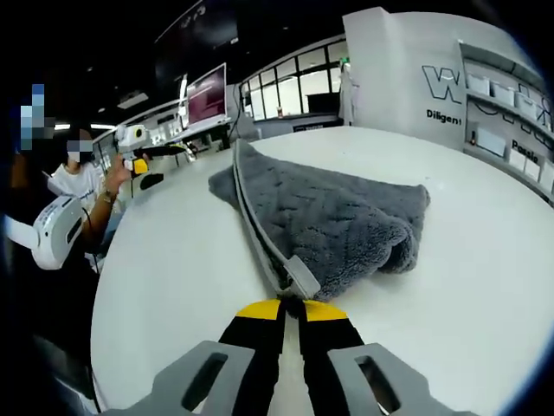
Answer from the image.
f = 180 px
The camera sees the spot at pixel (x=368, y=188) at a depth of 246 mm.
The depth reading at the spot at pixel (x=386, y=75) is 1662 mm.
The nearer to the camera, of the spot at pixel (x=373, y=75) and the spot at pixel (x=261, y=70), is the spot at pixel (x=373, y=75).
